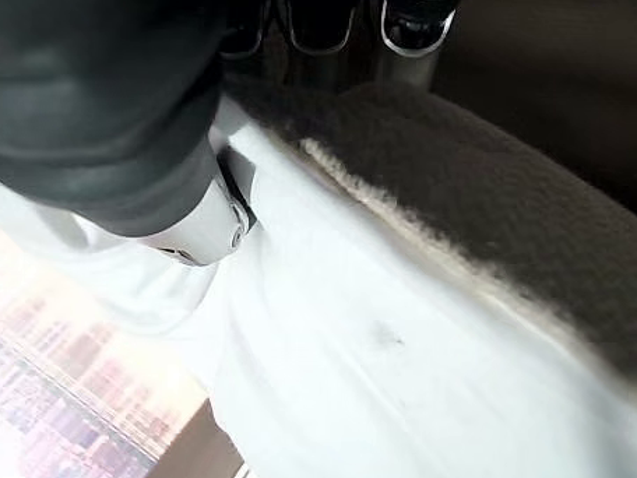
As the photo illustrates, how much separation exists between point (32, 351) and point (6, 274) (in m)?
0.163

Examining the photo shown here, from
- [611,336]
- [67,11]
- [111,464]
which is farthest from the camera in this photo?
[111,464]

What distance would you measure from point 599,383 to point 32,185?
0.100 metres

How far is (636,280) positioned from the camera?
89mm

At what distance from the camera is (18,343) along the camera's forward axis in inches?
31.13

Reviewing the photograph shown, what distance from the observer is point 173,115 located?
6.5 cm

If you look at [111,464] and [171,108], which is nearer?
[171,108]

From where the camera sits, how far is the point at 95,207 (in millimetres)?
72

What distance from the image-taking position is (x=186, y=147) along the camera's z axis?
71mm

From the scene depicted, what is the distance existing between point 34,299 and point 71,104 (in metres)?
0.940

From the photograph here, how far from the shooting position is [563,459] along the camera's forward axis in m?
0.090

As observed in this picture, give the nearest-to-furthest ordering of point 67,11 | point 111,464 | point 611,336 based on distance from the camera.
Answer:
point 67,11
point 611,336
point 111,464

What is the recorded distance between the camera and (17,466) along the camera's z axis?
771mm

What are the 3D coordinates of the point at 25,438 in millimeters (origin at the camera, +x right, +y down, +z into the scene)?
(-573, 393, 784)

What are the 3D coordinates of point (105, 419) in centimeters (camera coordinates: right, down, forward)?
(-44.9, 38.4, 86.9)

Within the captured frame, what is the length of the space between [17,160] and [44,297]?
92.4 centimetres

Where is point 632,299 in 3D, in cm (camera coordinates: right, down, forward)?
(5.5, 1.1, 8.6)

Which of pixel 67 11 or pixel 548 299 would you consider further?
pixel 548 299

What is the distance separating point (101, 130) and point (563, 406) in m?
0.090

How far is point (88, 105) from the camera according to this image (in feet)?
0.173

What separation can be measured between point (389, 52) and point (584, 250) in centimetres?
5.3

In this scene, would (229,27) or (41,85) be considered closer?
(41,85)

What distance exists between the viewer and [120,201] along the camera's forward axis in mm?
71
